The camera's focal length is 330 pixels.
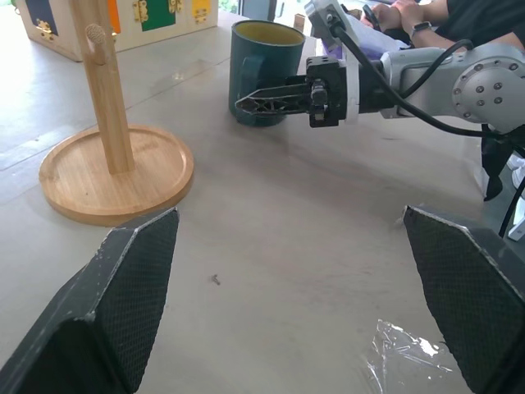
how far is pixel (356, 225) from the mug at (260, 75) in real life 16.7 centimeters
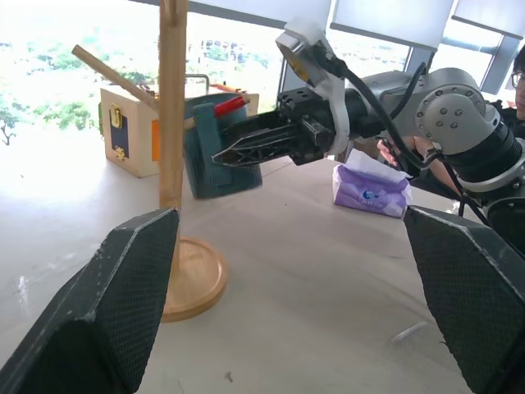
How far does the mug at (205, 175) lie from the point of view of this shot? 29.4 centimeters
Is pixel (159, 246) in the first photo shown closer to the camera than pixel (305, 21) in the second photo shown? Yes
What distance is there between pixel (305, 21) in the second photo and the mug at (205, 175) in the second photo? 15.2 centimeters
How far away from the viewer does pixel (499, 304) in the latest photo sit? 6.0 centimeters
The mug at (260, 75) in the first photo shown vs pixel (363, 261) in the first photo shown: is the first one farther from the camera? Yes
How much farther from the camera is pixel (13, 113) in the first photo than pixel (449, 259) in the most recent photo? 24.0 centimeters
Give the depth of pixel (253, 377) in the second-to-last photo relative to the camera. 16.6 centimeters
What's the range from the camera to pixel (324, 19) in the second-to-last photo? 25.7 centimeters
